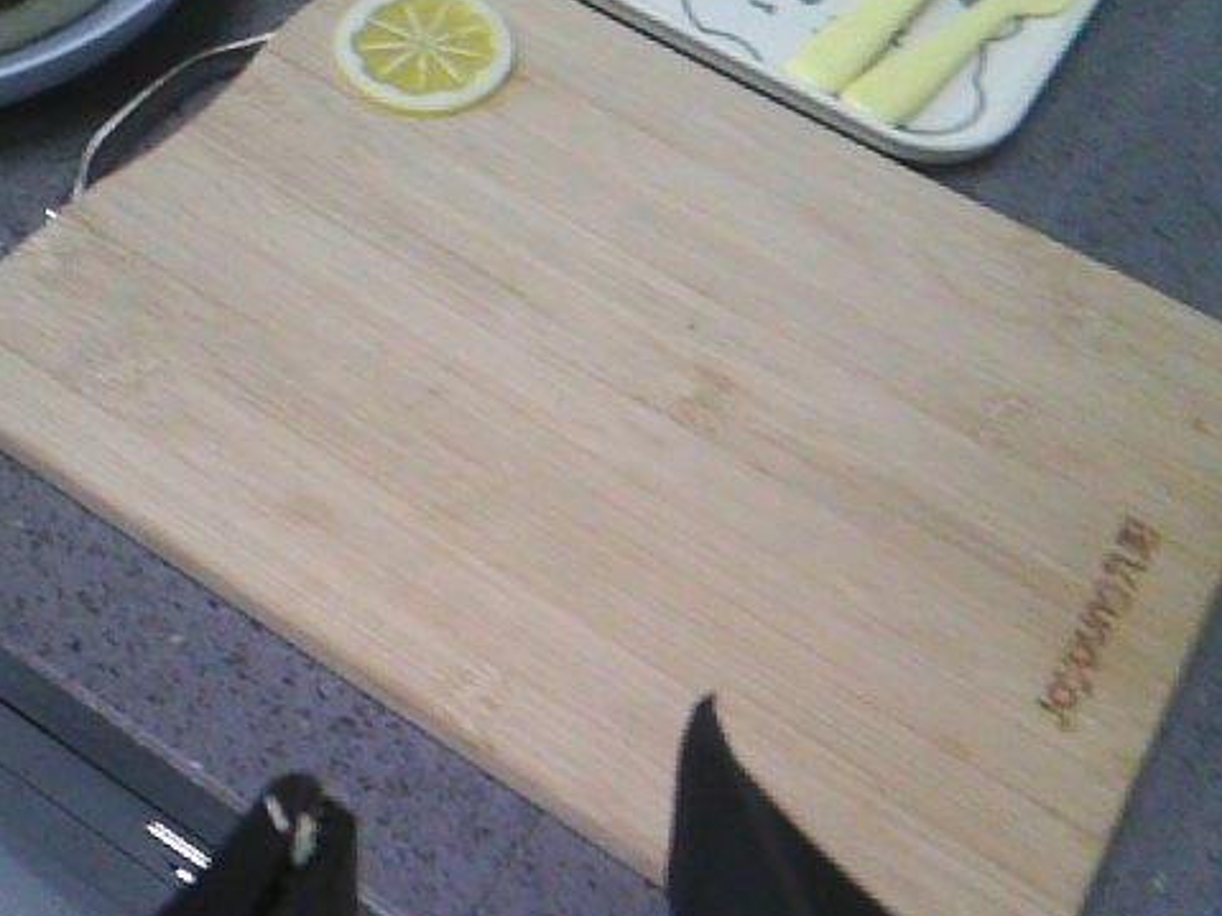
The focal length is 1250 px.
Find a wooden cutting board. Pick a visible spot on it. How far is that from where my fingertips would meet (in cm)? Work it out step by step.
Where the fingertips would meet: at (514, 858), depth ~ 11.7 cm
Wooden cutting board: at (588, 401), depth ~ 35.0 cm
Forward = object depth - fingertip depth = 35.0 - 11.7 = 23.3 cm
Right of the fingertips ~ 2.7 cm
Down from the fingertips ~ -6.3 cm
Distance = sqrt(forward**2 + right**2 + down**2) = sqrt(23.3**2 + 2.7**2 + (-6.3)**2) = 24.3 cm
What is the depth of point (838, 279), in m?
0.378
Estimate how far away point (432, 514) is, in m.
0.330
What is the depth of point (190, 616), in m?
0.327
